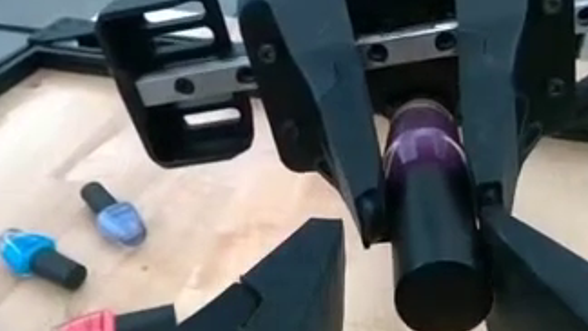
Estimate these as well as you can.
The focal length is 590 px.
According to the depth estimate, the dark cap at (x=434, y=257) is 3.5 inches from the camera.
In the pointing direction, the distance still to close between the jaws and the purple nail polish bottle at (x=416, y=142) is 0.7 inches.
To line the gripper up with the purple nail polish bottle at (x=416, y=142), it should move 0.1 inches right and 0.4 inches up.
